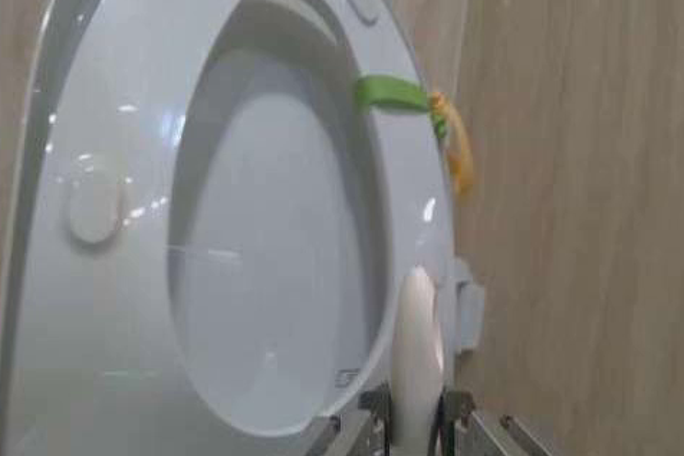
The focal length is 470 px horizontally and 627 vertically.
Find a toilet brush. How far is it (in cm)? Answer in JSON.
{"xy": [420, 358], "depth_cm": 17.4}
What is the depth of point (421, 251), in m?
0.470
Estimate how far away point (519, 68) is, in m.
0.858
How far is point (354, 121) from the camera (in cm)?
48.1
